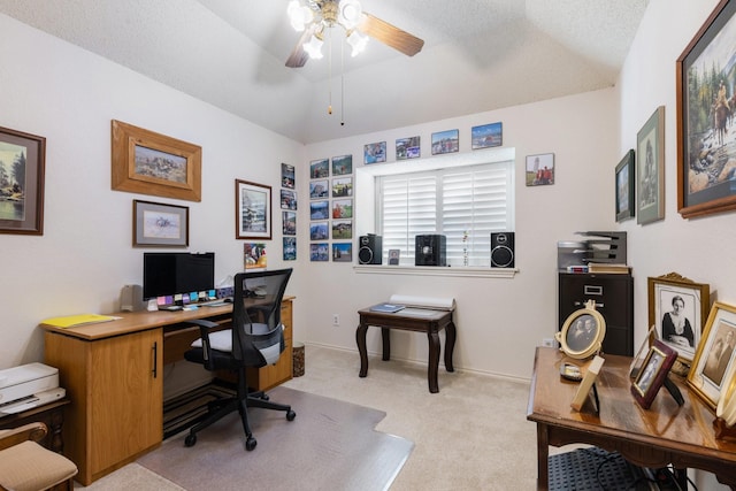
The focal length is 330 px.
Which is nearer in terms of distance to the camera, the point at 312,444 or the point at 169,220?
the point at 312,444

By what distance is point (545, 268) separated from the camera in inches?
116

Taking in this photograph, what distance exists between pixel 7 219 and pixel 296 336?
2.78 m

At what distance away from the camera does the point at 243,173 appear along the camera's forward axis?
3.40 meters

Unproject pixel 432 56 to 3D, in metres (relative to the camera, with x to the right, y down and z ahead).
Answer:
(0.58, -1.68, 2.93)

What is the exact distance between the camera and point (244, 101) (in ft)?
10.6

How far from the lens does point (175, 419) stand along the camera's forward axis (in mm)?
2412

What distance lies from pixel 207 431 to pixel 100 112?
234cm

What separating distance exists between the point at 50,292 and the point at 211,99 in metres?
1.98

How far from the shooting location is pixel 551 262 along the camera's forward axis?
2916mm

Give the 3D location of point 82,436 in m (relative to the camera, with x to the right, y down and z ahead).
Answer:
(-1.51, 1.01, 1.74)

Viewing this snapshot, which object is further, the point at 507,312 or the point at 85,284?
the point at 507,312

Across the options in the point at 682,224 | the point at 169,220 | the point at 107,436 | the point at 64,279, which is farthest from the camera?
the point at 169,220

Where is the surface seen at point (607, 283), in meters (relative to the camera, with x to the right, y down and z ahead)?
(1.61, 0.26, 2.21)

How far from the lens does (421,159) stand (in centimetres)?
350

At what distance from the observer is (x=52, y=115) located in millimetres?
2080

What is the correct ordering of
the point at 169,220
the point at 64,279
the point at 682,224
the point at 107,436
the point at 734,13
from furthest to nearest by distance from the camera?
the point at 169,220 → the point at 64,279 → the point at 107,436 → the point at 682,224 → the point at 734,13

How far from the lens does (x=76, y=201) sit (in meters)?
2.19

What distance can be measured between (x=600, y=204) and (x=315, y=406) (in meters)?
2.86

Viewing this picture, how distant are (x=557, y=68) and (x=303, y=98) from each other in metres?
2.44

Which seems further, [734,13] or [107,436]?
[107,436]

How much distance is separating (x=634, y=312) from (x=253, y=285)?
2.47 metres

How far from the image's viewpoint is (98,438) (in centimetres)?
176
